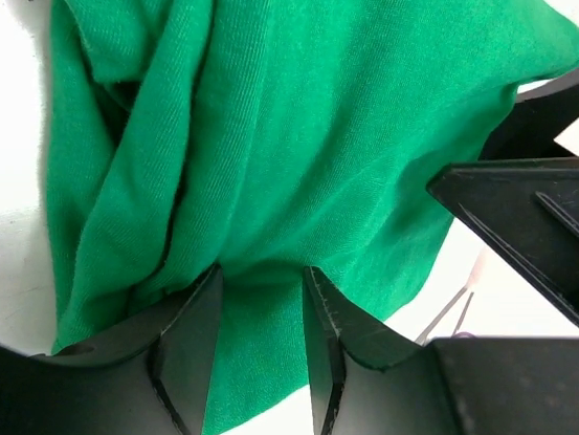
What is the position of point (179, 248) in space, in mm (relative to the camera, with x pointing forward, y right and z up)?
(114, -31, -9)

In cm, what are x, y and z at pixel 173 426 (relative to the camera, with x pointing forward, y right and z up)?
(8.2, -2.4, -4.3)

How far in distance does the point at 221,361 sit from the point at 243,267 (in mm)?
35

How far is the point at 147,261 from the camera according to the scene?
4.26 inches

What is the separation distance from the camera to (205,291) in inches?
4.67

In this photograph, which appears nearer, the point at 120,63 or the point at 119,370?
the point at 119,370

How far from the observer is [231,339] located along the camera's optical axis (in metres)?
0.150

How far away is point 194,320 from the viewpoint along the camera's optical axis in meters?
0.101

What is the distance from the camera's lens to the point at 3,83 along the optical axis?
80 mm

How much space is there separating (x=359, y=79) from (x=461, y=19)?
42 mm

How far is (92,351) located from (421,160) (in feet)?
0.498

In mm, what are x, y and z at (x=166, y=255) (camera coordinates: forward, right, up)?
(116, -35, -11)

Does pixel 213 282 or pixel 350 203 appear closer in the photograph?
pixel 213 282

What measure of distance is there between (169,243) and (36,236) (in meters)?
0.033

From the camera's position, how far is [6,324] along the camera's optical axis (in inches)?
3.90

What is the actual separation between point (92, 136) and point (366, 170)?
0.093 meters

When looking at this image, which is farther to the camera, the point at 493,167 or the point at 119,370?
the point at 493,167

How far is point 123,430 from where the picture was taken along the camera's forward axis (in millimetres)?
60

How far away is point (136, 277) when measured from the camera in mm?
110

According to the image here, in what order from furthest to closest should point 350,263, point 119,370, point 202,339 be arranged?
point 350,263
point 202,339
point 119,370

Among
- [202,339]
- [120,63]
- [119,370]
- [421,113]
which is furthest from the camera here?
[421,113]

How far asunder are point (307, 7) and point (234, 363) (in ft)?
0.390

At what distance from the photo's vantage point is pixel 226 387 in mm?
149
